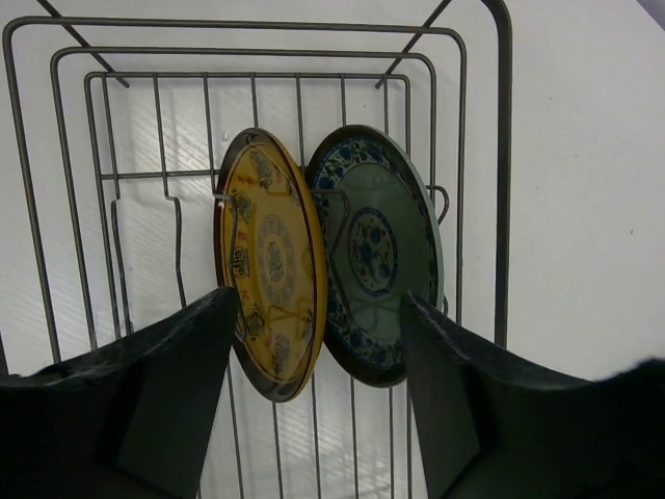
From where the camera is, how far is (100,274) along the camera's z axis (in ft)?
0.93

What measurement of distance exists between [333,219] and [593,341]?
0.29 metres

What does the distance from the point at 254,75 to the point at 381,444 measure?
309 mm

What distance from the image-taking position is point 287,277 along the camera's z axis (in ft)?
0.67

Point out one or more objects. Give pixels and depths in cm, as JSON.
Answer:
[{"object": "teal-patterned plate", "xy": [382, 255], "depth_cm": 21.1}, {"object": "yellowish plate", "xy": [272, 265], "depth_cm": 21.4}]

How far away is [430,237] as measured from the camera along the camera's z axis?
175 mm

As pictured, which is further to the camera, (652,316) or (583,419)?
(652,316)

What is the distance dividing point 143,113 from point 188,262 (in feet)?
0.35

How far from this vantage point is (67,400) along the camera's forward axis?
0.186 ft

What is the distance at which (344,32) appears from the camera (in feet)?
0.96

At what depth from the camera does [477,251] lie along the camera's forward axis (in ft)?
1.11

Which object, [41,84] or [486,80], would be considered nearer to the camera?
[41,84]

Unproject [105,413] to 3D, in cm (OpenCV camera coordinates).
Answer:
(-3.7, 2.6, 6.6)

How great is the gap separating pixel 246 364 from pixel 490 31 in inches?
11.96

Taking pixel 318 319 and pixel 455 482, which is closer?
pixel 455 482

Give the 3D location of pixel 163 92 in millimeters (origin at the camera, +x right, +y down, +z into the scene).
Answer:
(-115, -110, 275)

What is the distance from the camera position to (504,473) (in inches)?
2.54

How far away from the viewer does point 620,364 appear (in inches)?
15.11
